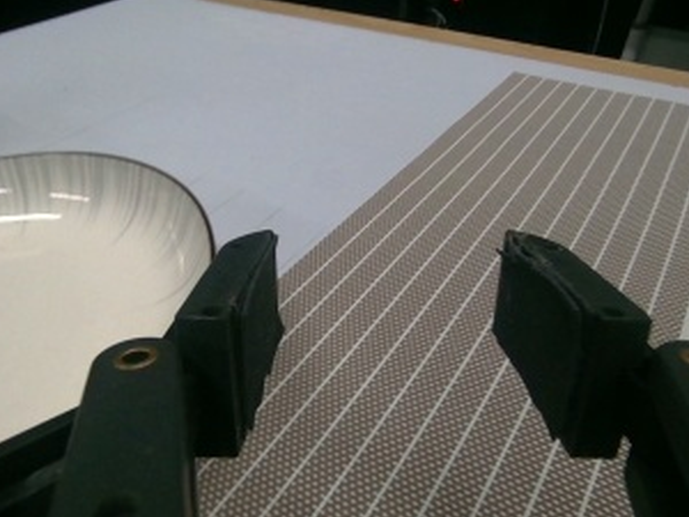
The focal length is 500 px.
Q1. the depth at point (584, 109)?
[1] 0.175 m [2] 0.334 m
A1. [2]

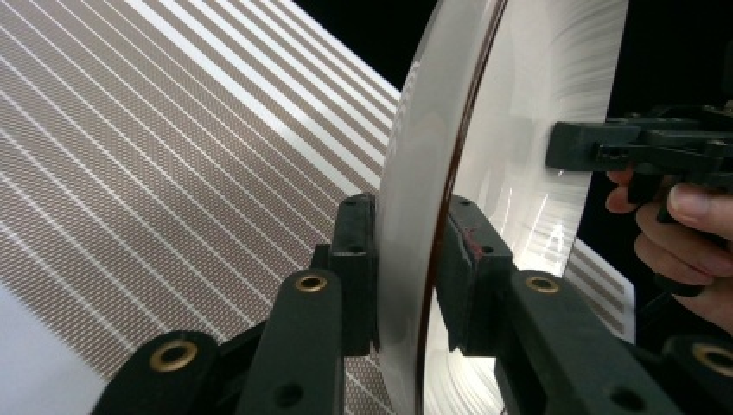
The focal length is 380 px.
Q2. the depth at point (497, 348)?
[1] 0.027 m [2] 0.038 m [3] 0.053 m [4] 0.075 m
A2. [4]

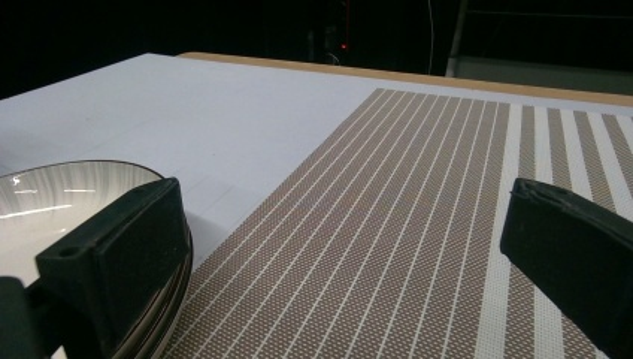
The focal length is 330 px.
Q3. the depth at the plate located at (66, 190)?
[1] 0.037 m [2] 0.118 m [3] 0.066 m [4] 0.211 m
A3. [4]

